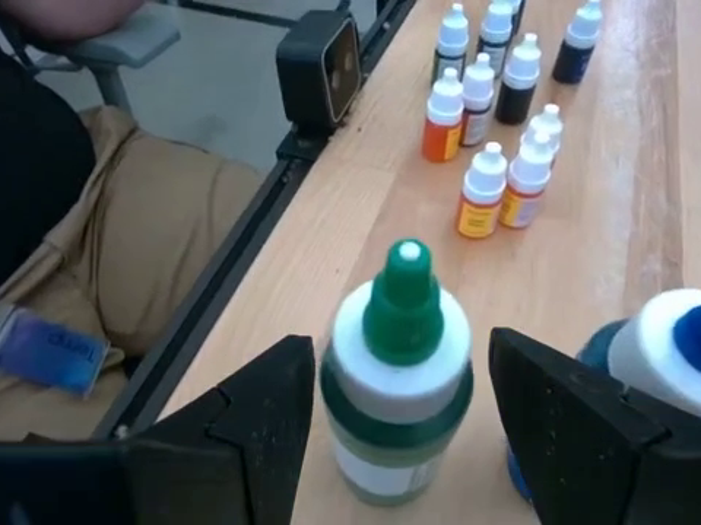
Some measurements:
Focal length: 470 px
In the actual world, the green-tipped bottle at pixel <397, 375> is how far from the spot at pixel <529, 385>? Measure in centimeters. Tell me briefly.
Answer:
~2.4 centimetres
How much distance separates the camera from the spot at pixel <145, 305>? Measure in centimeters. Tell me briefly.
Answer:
50.6 centimetres, roughly.
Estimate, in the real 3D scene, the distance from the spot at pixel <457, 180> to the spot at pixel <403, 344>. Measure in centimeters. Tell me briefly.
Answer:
About 18.1 centimetres.
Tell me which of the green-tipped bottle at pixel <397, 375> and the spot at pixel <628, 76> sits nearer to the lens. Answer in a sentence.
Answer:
The green-tipped bottle at pixel <397, 375> is the nearer one.
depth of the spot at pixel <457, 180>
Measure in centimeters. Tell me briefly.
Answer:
Around 24.7 centimetres.
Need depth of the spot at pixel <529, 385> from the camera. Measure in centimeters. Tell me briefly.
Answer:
About 8.6 centimetres from the camera.
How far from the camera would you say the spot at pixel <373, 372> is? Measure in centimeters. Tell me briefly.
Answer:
Close to 8.7 centimetres.
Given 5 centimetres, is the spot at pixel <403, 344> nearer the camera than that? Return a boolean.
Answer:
false
